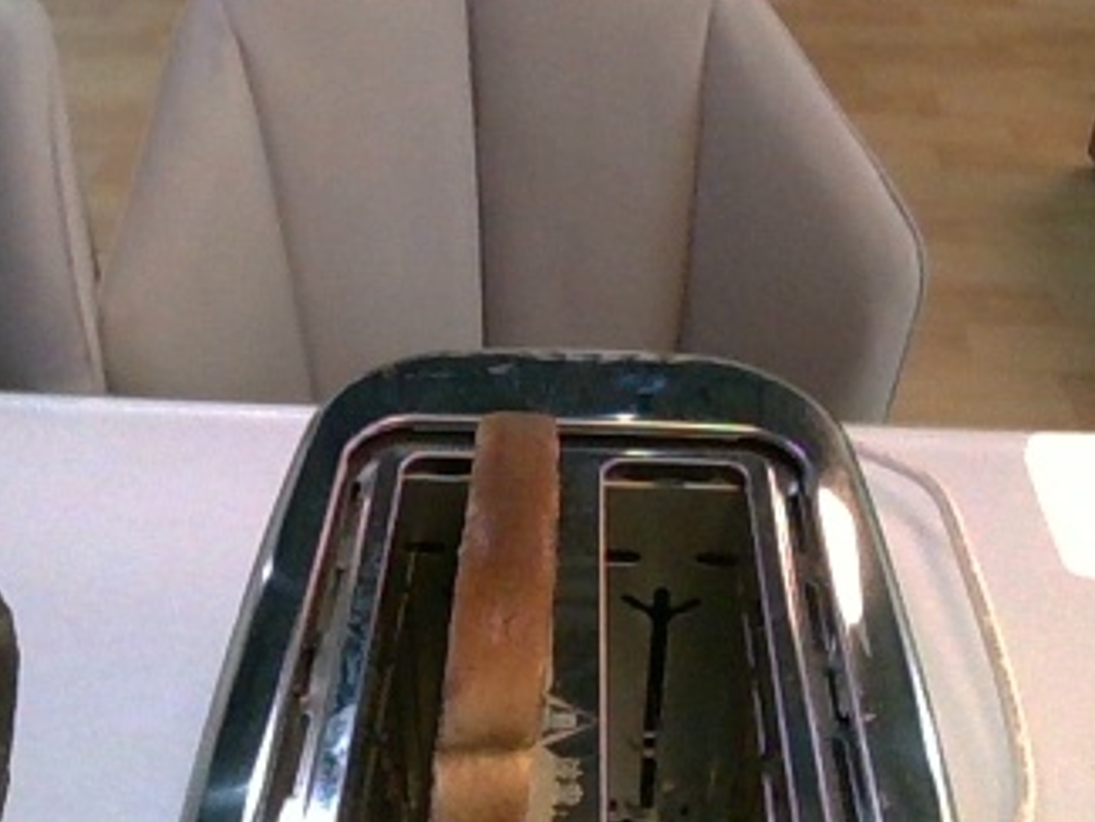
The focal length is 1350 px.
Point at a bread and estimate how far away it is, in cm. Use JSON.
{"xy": [496, 678], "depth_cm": 25.3}
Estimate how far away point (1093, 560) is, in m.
0.60
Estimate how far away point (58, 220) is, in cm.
76.4
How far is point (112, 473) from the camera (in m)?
0.67
